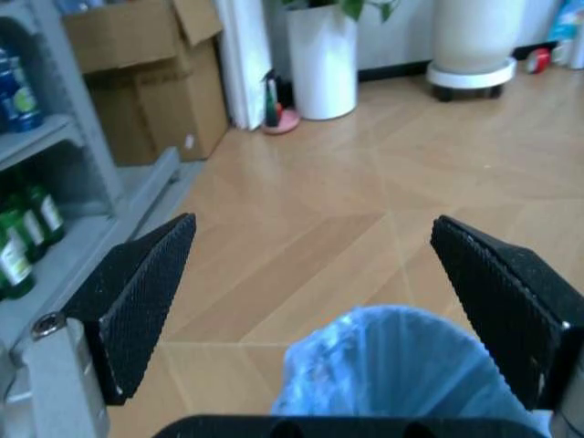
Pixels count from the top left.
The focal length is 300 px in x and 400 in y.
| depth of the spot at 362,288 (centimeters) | 76.0 |
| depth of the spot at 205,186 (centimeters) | 128.3 |
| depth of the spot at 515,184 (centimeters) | 97.3 |
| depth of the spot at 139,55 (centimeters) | 125.0 |
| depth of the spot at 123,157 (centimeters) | 153.1 |
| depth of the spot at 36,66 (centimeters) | 80.1 |
